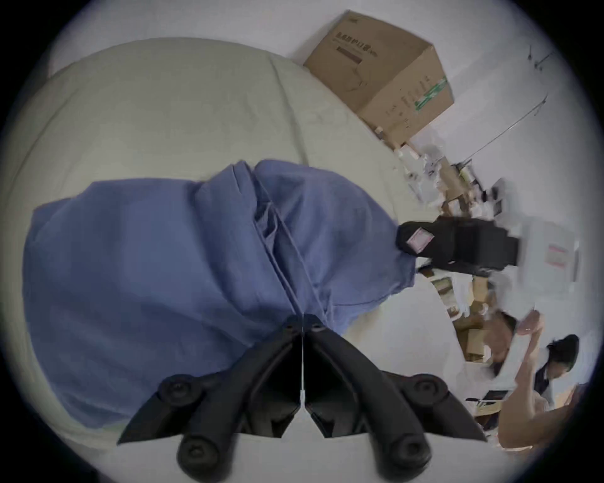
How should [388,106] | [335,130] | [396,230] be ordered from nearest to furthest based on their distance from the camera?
[396,230] → [335,130] → [388,106]

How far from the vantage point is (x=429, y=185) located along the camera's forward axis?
1.892 ft

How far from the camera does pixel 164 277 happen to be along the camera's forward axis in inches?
3.78

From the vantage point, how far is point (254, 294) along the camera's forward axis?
0.12m

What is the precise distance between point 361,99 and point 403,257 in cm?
75.0

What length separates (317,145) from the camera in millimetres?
288

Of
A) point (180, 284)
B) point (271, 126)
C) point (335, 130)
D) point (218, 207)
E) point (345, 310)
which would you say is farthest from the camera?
point (335, 130)

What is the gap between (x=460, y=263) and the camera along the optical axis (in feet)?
0.46

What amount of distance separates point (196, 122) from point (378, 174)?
1.287ft

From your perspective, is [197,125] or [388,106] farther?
[388,106]

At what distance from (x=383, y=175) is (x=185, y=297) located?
0.47 metres

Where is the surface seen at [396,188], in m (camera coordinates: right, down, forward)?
(0.257, -0.147, 0.433)

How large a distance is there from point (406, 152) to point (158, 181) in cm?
85.3

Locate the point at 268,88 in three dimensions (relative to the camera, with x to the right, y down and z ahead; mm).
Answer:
(-78, -350, 305)

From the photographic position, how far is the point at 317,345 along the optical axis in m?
0.07

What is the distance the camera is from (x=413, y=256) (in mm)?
163

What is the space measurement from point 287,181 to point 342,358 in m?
0.15

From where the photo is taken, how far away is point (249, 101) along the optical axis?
24.5 centimetres

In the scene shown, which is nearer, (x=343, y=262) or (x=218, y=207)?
(x=218, y=207)

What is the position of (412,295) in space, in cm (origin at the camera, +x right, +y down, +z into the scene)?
(17.9, 8.6, 24.7)

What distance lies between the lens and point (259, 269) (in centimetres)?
12.2

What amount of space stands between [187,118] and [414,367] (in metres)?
0.46

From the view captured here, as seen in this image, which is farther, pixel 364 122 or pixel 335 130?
pixel 364 122
